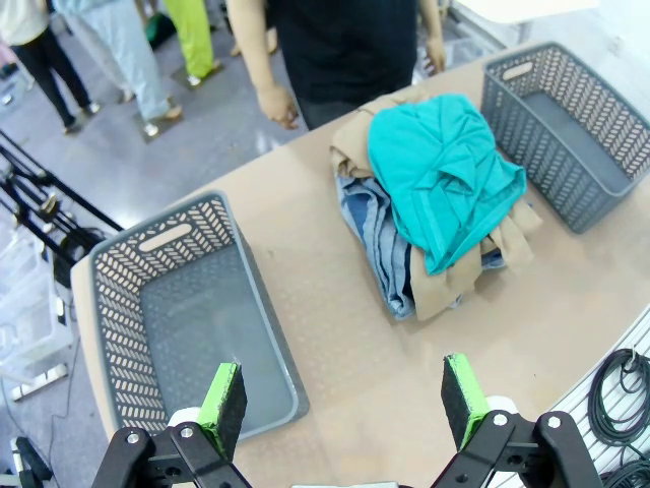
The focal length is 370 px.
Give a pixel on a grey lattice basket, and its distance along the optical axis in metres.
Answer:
(173, 315), 0.524 metres

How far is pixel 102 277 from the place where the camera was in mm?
455

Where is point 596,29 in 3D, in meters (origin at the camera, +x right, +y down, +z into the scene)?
(1.329, -1.050, 1.203)

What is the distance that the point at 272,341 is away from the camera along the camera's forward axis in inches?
14.48

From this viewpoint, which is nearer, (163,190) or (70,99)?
(163,190)

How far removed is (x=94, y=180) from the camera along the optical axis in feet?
6.462

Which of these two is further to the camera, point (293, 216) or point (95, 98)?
point (95, 98)

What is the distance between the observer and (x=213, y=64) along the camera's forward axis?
7.417ft

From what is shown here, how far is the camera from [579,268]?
0.466 metres

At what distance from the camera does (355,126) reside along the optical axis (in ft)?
1.537

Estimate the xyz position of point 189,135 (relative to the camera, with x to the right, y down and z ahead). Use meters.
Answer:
(-0.780, -0.632, 1.971)

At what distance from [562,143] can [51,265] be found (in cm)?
221.3

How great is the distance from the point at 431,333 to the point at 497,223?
170 millimetres

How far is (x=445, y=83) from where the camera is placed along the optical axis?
2.186 ft

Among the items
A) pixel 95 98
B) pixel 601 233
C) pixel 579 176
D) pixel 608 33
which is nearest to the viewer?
pixel 579 176

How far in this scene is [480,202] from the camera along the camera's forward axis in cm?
41.0

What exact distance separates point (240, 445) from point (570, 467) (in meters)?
0.461

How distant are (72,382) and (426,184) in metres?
1.821

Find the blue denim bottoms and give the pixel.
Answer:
(380,241)
